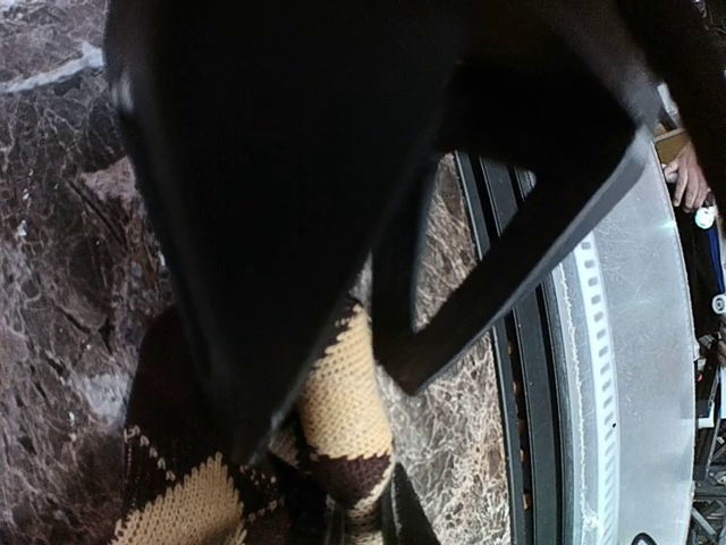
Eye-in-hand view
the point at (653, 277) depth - 0.301 meters
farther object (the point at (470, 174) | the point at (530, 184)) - The point at (530, 184)
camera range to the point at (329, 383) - 0.073 meters
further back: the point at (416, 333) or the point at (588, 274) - The point at (588, 274)
